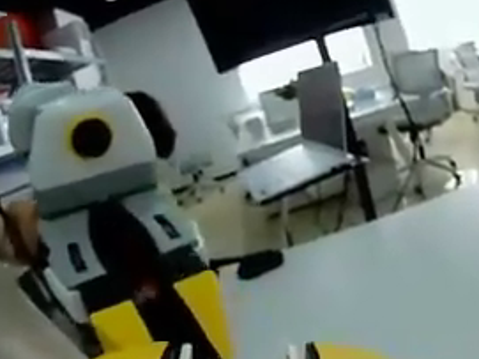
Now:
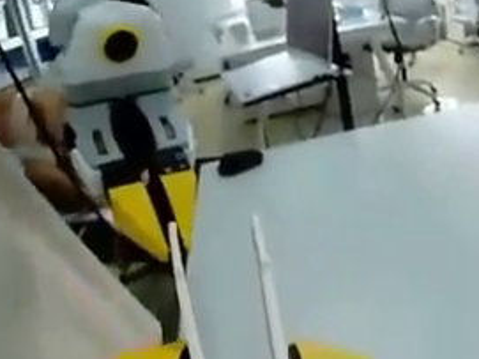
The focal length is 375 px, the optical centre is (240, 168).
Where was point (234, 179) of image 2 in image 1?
[255, 281]
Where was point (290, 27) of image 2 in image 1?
[303, 118]
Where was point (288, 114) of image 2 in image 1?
[310, 206]
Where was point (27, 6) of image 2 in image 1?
hidden
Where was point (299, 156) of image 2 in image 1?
[323, 251]
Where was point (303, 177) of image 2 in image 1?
[325, 274]
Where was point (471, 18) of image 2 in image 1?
out of view
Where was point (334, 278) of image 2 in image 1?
out of view
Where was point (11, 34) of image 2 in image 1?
hidden
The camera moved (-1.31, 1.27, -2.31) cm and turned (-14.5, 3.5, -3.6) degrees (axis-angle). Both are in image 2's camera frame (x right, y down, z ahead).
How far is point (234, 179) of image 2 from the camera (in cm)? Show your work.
Same point in image 1: (255, 281)
Lens distortion: small
Without the rotation = (255, 281) rotated by (14.5, -3.5, 3.6) degrees = (228, 183)
Shift in x = 228 − 234 = -6 px, too small to triangulate
Estimated depth ≈ 76.6 cm
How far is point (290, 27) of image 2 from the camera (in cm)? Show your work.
Same point in image 1: (303, 118)
Lens distortion: too large to triangulate
Estimated depth ≈ 115.2 cm
